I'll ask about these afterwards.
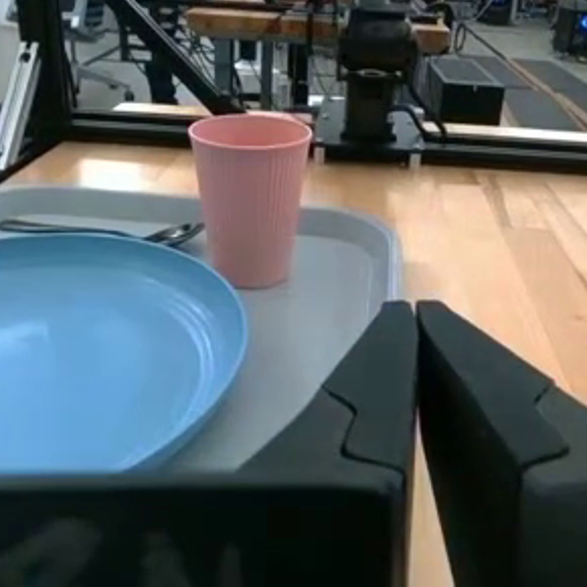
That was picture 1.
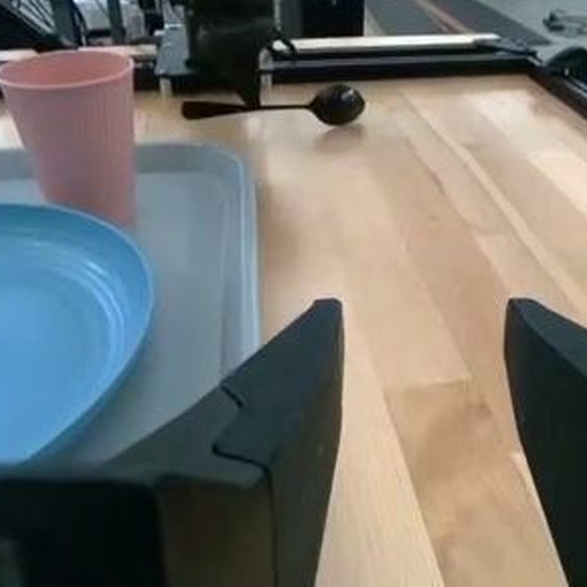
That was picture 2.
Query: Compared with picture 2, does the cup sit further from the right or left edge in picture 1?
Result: Left
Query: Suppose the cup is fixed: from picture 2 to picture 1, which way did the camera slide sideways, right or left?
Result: Left
